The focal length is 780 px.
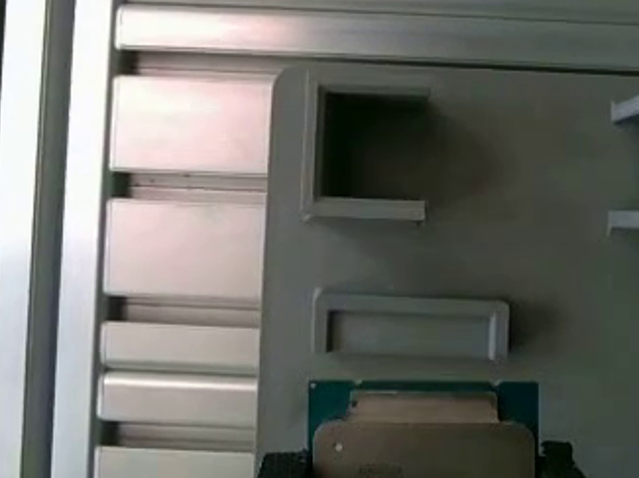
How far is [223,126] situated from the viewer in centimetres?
25.1

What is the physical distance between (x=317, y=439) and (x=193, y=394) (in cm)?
11.5

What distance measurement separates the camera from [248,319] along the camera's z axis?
256mm

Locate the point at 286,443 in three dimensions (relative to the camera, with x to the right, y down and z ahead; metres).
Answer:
(-0.010, 0.062, 0.247)

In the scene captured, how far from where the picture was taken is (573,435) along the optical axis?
24.2cm

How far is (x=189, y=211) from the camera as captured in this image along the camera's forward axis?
254 millimetres

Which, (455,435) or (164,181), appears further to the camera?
(164,181)

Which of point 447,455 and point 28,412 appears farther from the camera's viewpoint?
point 28,412

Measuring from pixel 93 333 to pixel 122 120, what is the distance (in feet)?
0.225

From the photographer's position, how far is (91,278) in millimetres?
257

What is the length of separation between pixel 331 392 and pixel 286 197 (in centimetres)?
9.0

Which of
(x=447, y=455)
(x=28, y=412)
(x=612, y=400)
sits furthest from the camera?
(x=28, y=412)

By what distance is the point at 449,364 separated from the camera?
9.43 inches

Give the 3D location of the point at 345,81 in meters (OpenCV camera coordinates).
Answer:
(0.007, -0.043, 0.209)

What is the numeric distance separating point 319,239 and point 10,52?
0.385ft

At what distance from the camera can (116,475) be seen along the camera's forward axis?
25.9 cm

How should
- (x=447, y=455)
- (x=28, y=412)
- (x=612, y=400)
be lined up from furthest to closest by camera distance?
(x=28, y=412)
(x=612, y=400)
(x=447, y=455)

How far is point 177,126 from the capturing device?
25.2 centimetres

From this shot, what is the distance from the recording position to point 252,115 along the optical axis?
0.251 m

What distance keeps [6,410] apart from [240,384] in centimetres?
7.5

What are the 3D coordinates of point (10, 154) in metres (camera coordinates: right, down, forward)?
(-0.099, -0.028, 0.256)

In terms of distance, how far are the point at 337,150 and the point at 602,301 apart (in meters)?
0.095

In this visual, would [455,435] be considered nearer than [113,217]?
Yes
